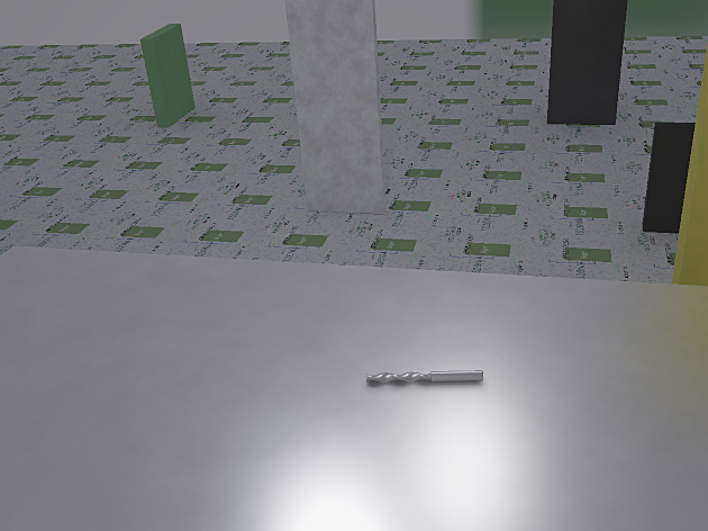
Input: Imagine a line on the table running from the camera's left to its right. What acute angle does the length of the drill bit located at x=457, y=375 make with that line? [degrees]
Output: About 3 deg
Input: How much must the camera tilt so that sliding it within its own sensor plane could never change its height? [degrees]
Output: About 61 deg
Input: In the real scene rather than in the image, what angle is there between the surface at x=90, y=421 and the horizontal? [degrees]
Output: About 0 deg
